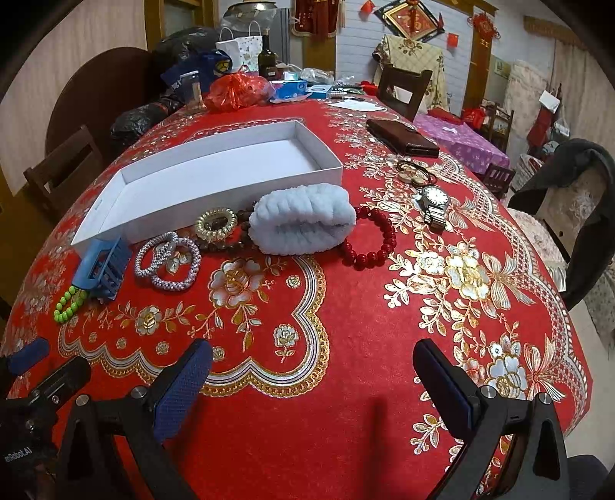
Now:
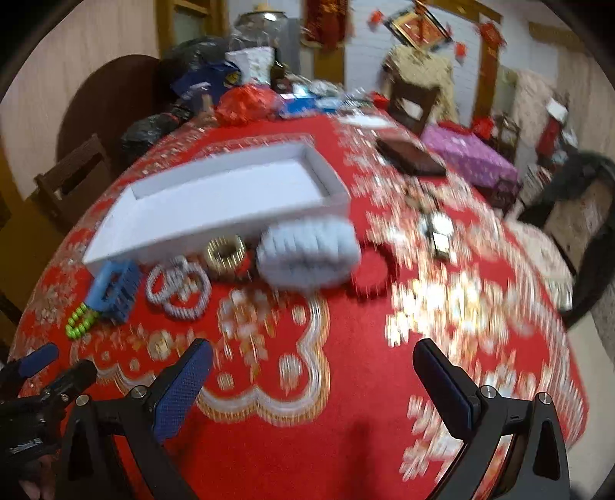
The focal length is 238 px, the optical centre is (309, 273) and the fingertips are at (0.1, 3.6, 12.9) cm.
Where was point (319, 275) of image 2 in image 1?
[313, 239]
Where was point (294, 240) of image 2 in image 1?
[288, 203]
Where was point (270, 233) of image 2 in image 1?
[262, 200]
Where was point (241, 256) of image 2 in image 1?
[232, 225]
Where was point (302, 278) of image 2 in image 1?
[296, 243]
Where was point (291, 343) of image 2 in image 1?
[285, 311]
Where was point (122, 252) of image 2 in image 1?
[111, 230]
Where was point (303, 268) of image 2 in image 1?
[297, 233]
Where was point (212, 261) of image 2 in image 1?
[202, 232]
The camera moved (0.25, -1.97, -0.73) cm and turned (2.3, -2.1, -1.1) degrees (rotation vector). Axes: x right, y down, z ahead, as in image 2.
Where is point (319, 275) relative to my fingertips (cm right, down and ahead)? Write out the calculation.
Same point in image 1: (313, 239)
Lens distortion: small
Without the rotation = (313, 239) rotated by (-2.3, 2.1, 1.1) degrees = (322, 249)
Parallax in y = 249 - 275 = -26 px
Pixels from centre = 249 - 273 = -24 px
Depth = (focal length * move down - pixels from centre * move ahead) / parallax = (238 * (-1.97) - (-24) * (-0.73)) / (-26) = (-468.86 - 17.52) / (-26) = -486.38 / (-26) = 18.7 cm
Right of the camera = (x - centre x) * depth / focal length = (319 - 309) * 18.7 / 238 = 0.8 cm
Down from the camera = (y - centre y) * depth / focal length = (275 - 273) * 18.7 / 238 = 0.2 cm
From the fingertips = (right, down, depth) - fingertips = (0.8, 0.2, 18.7) - (0.1, 3.6, 12.9) = (0.7, -3.4, 5.8) cm
Between the fingers? no
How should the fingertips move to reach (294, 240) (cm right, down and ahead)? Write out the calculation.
Same point in image 1: (288, 203)
Lens distortion: too large to triangulate
Estimated depth ≈ 17.6 cm
Right of the camera = (x - centre x) * depth / focal length = (294 - 309) * 17.6 / 238 = -1.1 cm
Down from the camera = (y - centre y) * depth / focal length = (240 - 273) * 17.6 / 238 = -2.4 cm
From the fingertips = (right, down, depth) - fingertips = (-1.1, -2.4, 17.6) - (0.1, 3.6, 12.9) = (-1.2, -6.0, 4.7) cm
Between the fingers? no
